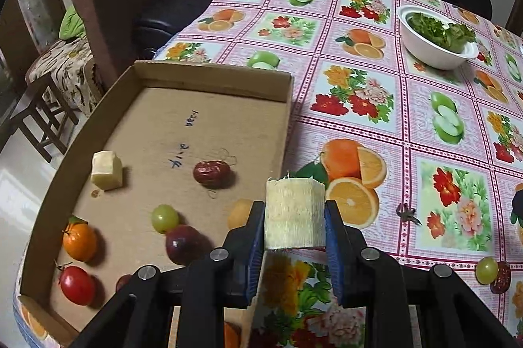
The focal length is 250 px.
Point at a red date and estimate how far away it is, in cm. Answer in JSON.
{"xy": [211, 173], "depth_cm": 18.5}
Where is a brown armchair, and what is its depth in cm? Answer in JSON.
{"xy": [123, 1], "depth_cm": 85.0}
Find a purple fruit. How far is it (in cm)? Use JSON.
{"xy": [182, 243], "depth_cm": 14.3}
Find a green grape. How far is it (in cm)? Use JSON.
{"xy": [164, 219], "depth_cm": 15.5}
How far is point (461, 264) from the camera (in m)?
0.159
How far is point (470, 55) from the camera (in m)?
0.271
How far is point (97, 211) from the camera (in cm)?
16.6
